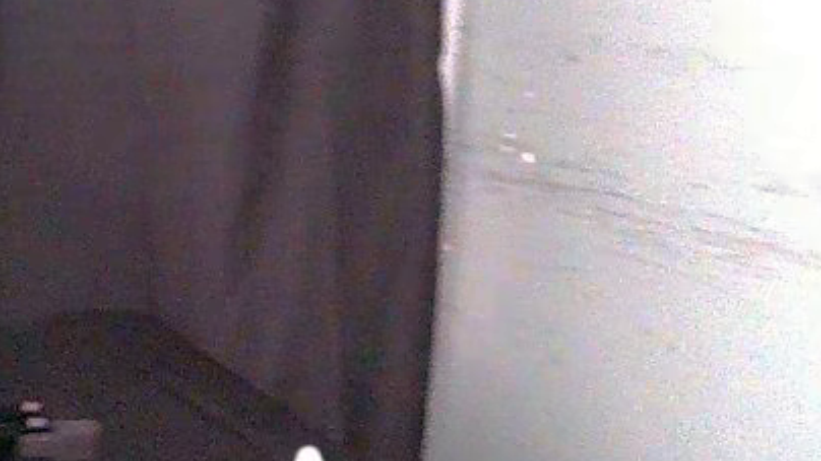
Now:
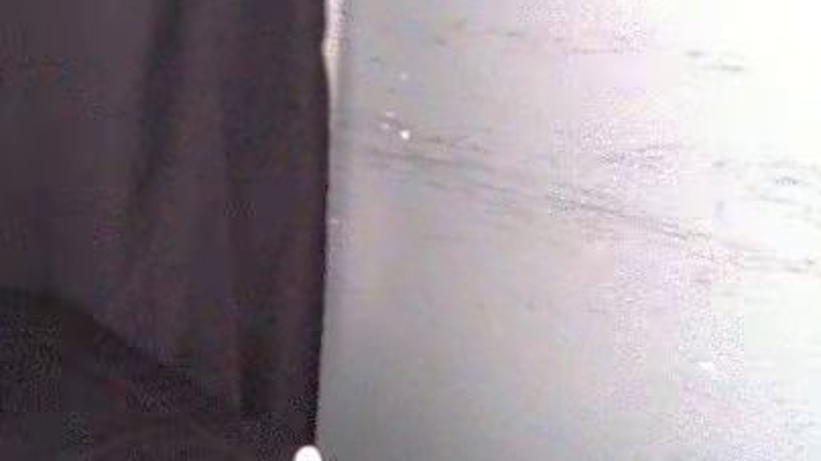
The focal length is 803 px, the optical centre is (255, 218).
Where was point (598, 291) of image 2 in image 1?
[752, 334]
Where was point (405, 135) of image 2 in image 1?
[528, 158]
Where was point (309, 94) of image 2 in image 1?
[424, 112]
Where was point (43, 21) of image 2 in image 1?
[151, 35]
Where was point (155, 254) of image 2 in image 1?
[257, 277]
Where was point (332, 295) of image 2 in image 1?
[441, 324]
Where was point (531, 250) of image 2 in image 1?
[672, 286]
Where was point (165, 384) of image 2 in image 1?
[273, 419]
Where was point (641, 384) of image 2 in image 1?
[802, 441]
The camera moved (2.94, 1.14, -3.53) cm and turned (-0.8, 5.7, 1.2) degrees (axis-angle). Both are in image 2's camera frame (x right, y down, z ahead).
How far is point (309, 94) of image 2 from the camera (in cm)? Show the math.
Same point in image 1: (424, 112)
Lens distortion: small
Corrected for the turn = (424, 112) rotated by (0.8, -5.7, -1.2) degrees = (340, 100)
Parallax in x = 340 − 309 = 31 px
Pixels from centre = 340 − 255 = 85 px
Depth = (focal length × move right − pixels from centre × move ahead) / parallax = (803 × 2.94 − 85 × (-3.53)) / 31 = (2360.82 − (-300.05)) / 31 = 2660.87 / 31 = 85.8 cm
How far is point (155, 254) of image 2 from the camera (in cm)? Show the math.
Same point in image 1: (257, 277)
Lens distortion: small
Corrected for the turn = (257, 277) rotated by (0.8, -5.7, -1.2) degrees = (178, 267)
Parallax in x = 178 − 155 = 23 px
Pixels from centre = 178 − 255 = -77 px
Depth = (focal length × move right − pixels from centre × move ahead) / parallax = (803 × 2.94 − (-77) × (-3.53)) / 23 = (2360.82 − 271.81) / 23 = 2089.01 / 23 = 90.8 cm
